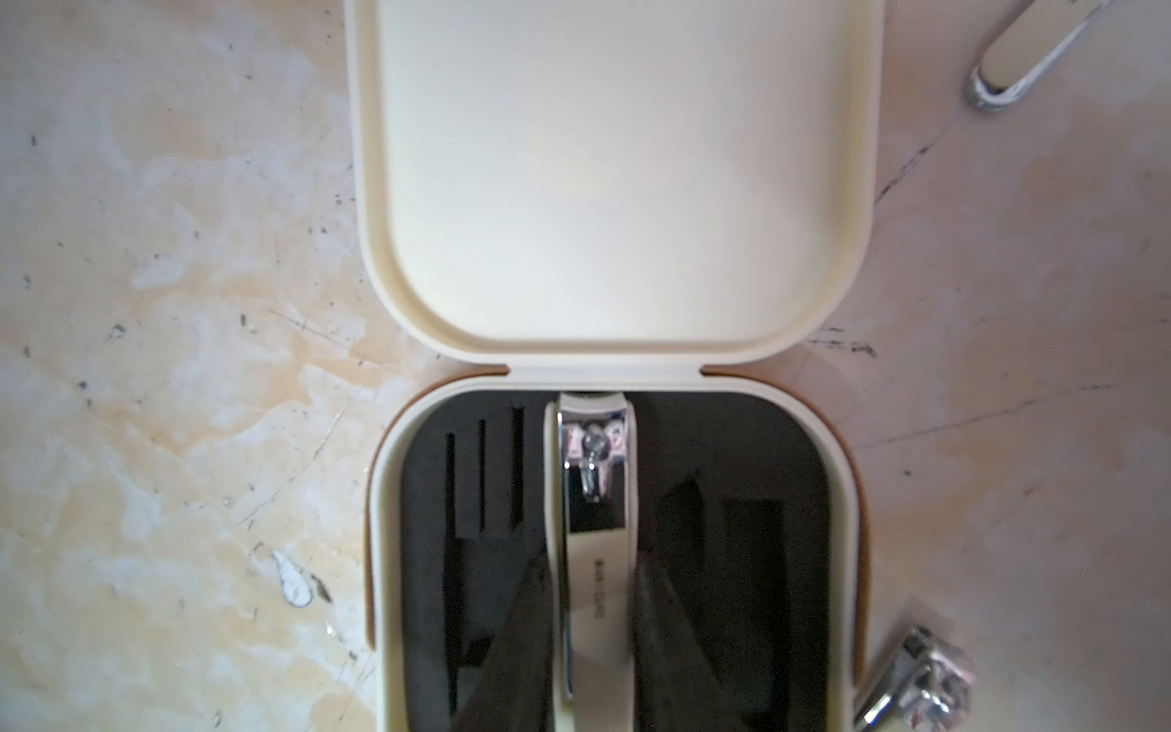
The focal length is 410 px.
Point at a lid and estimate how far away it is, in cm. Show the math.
Position in the image: (615, 161)
Edges: (358, 182), (872, 182)
Size in the image = 872 − 358 = 514 px
Physical size ≈ 12.6 cm
Distance = focal length × physical size / size in the image = 410 × 12.6 / 514 = 10.1 cm
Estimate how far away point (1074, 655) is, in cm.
10.2
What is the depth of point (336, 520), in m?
0.113
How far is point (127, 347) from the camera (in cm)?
11.5
